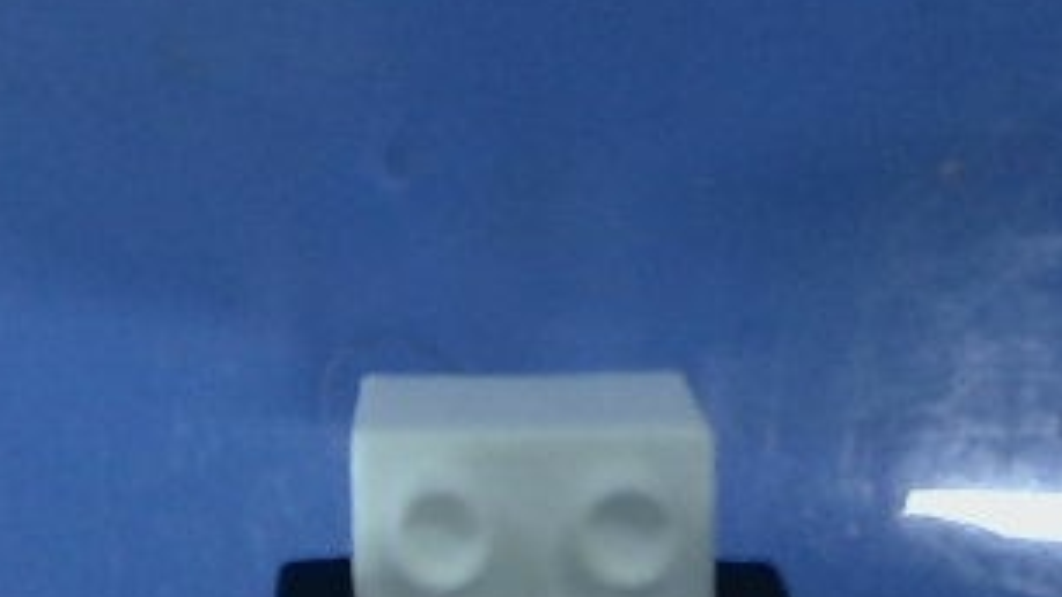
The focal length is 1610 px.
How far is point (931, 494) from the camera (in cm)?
19.7
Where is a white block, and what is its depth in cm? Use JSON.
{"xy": [536, 574], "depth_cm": 14.7}
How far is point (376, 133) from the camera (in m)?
0.196
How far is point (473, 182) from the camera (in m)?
0.196
